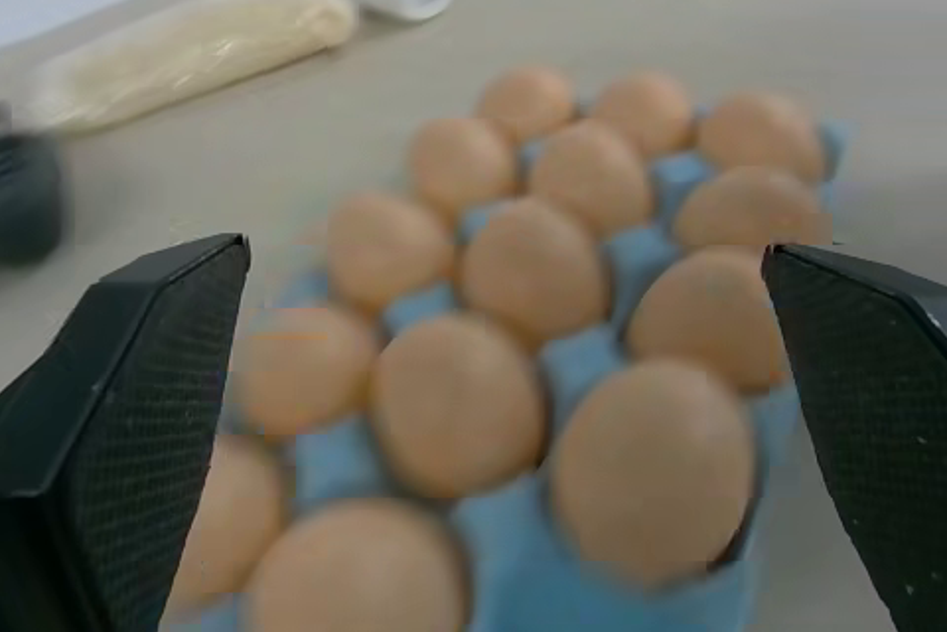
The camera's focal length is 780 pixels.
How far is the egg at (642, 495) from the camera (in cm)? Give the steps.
Physical size ≈ 4.6 cm
Opposite edges: (600, 564), (714, 377)
Apparent size = √((714 − 600)² + (564 − 377)²) = 219 px
Depth = focal length × physical size / apparent size = 780 × 4.6 / 219 = 16.4 cm
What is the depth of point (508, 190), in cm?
26.1
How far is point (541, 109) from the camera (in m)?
0.30
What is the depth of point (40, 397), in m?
0.06
